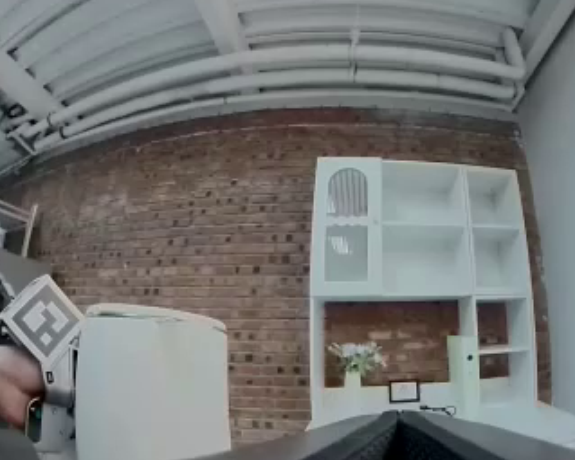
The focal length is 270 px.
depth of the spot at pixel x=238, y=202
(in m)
It's about 1.81 metres away.

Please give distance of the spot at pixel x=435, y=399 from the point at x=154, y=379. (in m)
About 1.35 metres, straight-line.

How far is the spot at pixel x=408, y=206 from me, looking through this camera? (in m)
About 1.40 metres from the camera.

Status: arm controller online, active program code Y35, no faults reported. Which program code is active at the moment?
The active program code is Y35.

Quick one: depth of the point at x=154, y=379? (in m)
It's about 0.17 metres away.

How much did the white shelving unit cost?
The photo doesn't show a price for the shelving unit, so I can't tell.

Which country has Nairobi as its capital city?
Nairobi is the capital of Kenya.

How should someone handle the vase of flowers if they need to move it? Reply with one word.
Gently

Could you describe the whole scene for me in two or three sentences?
The view shows an indoor space with a brown brick wall and a white ceiling with pipes running across it. A white shelving unit stands against the wall on the right, with flowers and a small framed item on its lower surface. On the left there is a white cabinet-like object beside a black-and-white square marker, and dark gripper parts show at the bottom edge.

